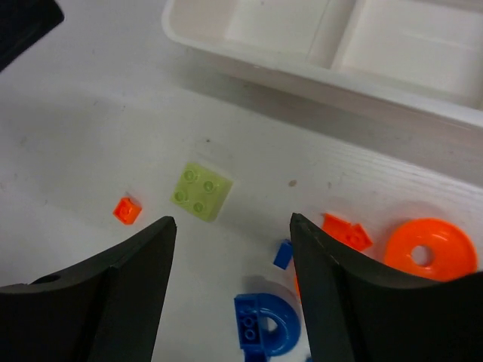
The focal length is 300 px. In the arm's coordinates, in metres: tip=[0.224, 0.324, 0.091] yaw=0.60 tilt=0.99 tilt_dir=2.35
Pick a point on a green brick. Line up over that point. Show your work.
Green brick: pixel (201, 190)
Going straight down, the gripper lands at: (261, 218)
Gap right in the image ≈ -0.036 m
Gap up in the image ≈ 0.020 m
Image right, in the arm's axes = (cos(yaw), sin(yaw)) = (cos(0.60), sin(0.60)) = (0.825, 0.565)
Image up, in the arm's axes = (-sin(yaw), cos(yaw)) = (-0.565, 0.825)
Move = gap right × image right + gap up × image up = -0.036 × (0.825, 0.565) + 0.020 × (-0.565, 0.825) = (-0.041, -0.004) m
New position = tip + move = (0.224, 0.324) + (-0.041, -0.004) = (0.183, 0.320) m
Length of the move = √((-0.041)² + (-0.004)²) = 0.041 m
Lined up to begin with (within 0.02 m)? 0.041 ≥ 0.02, so no
